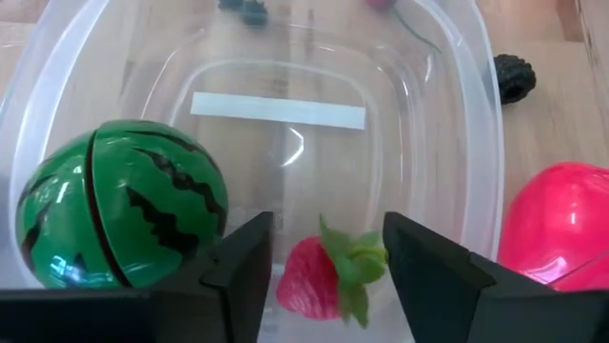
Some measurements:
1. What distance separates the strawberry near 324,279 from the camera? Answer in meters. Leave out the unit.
0.112
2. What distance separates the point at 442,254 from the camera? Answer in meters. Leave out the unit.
0.073
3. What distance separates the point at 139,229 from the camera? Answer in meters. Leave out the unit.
0.082
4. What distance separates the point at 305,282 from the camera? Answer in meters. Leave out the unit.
0.112
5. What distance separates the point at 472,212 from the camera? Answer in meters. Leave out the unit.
0.151
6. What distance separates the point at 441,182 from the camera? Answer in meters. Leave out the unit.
0.154
